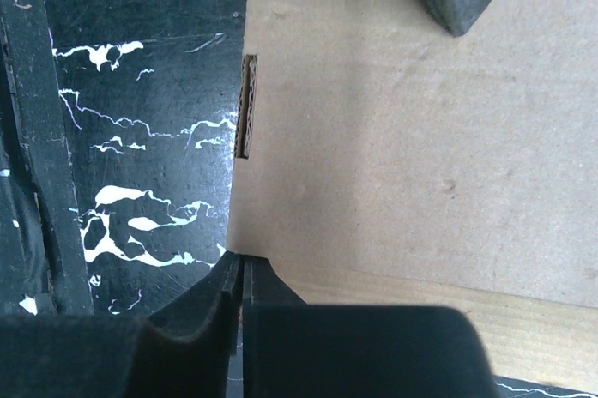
Looking down from my wrist, is the cardboard at (429, 177) off to my left? Return JSON.
Answer:
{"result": false}
